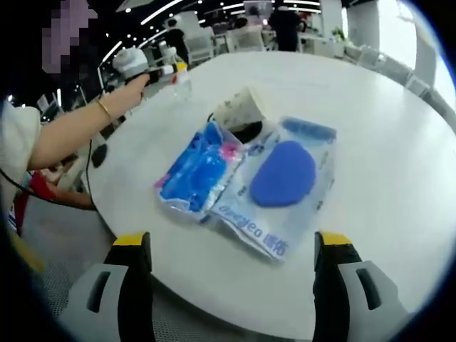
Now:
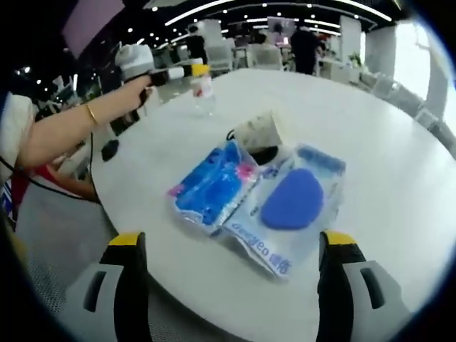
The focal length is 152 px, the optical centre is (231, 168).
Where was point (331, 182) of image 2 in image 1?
[322, 151]
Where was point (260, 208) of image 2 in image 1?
[248, 187]
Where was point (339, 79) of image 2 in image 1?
[323, 54]
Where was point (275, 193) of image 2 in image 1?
[262, 169]
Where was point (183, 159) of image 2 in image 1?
[168, 150]
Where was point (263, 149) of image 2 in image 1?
[245, 127]
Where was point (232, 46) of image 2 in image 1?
[211, 35]
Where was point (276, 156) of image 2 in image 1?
[261, 132]
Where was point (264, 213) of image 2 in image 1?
[253, 191]
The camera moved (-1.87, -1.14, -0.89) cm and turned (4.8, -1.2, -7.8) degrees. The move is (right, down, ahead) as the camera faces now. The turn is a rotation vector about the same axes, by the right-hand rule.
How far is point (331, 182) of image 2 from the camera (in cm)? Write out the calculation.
Match in image 1: (322, 151)
Lens distortion: too large to triangulate
Estimated depth ≈ 20.1 cm
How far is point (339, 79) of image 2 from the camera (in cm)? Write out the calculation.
Match in image 1: (323, 54)
Lens distortion: too large to triangulate
Estimated depth ≈ 188.3 cm
